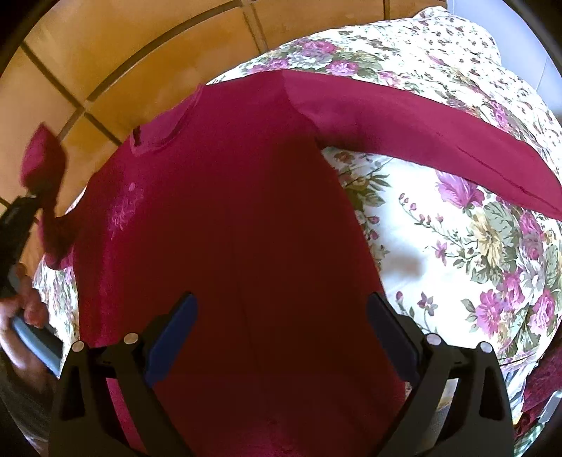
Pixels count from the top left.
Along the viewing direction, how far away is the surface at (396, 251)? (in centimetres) From the lens, the surface at (396, 251) is about 17 centimetres away.
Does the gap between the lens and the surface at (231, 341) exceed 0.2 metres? Nope.
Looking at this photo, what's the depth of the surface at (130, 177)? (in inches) The surface at (130, 177) is at a depth of 11 inches.
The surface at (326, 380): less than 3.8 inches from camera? Nope.
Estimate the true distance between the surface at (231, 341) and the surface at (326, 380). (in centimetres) The distance separating the surface at (231, 341) and the surface at (326, 380) is roughly 8 centimetres.
